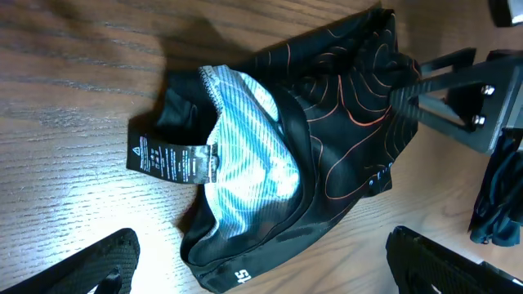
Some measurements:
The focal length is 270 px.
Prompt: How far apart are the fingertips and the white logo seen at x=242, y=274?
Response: It's 125 millimeters.

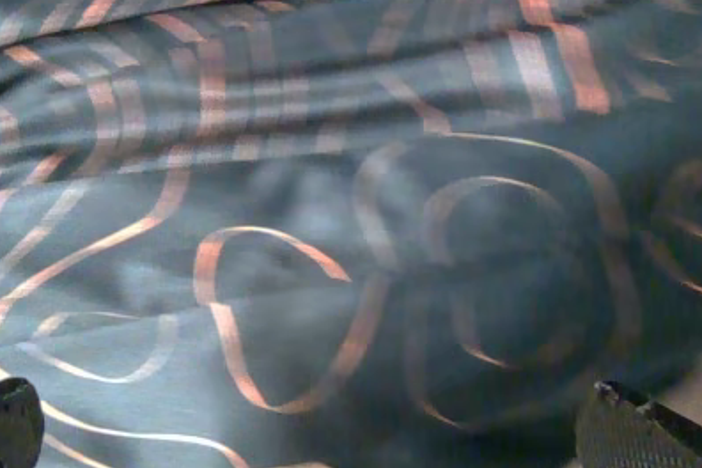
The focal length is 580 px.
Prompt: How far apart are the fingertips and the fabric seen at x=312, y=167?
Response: It's 74 millimeters.

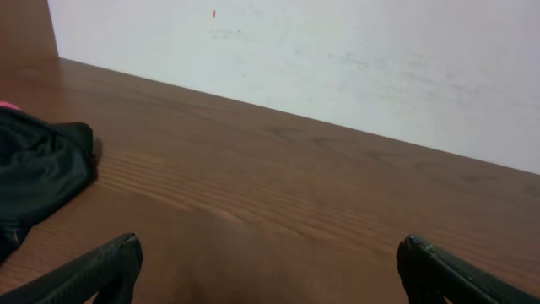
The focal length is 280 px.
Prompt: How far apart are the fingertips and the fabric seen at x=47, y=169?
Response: It's 313 millimeters.

